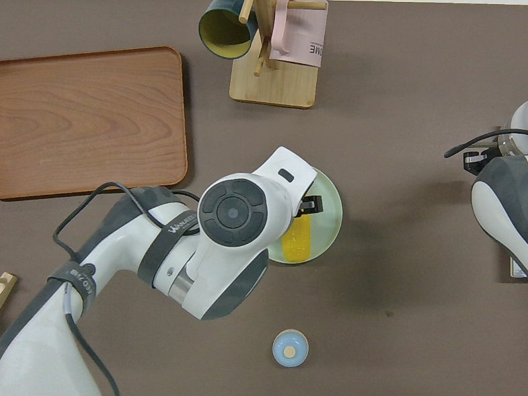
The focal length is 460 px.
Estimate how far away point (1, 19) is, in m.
0.881
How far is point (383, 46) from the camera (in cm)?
88.3
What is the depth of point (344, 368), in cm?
83.2
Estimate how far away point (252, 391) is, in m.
0.819
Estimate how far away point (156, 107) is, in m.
0.860
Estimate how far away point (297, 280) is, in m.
0.843
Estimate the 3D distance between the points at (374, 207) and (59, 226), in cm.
57.7
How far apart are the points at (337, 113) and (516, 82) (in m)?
0.346
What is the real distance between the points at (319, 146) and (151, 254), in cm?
44.4
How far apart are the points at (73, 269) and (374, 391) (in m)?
0.574
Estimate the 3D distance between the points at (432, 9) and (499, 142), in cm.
38.6
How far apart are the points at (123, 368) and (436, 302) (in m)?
0.573
